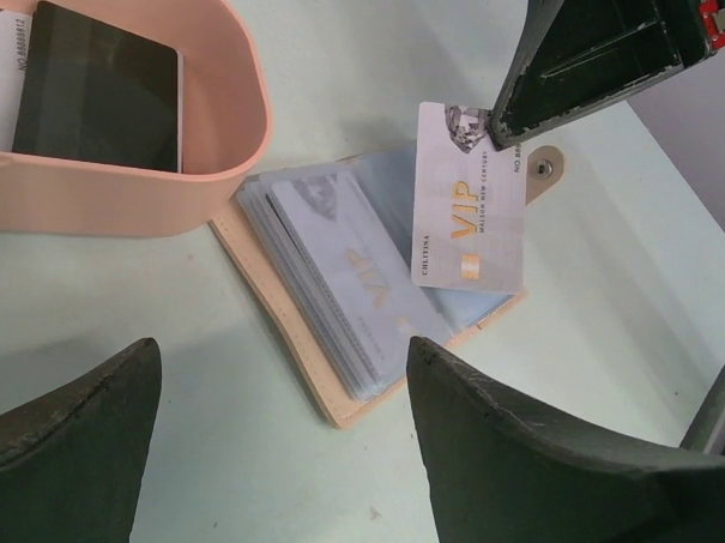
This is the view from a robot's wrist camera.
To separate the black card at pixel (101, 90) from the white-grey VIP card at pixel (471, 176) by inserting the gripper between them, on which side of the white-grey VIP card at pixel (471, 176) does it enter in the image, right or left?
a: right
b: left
b

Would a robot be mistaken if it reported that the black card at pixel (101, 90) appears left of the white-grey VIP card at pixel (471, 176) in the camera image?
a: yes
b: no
b

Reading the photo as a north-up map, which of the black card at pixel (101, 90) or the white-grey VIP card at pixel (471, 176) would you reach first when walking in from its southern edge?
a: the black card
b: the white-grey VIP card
b

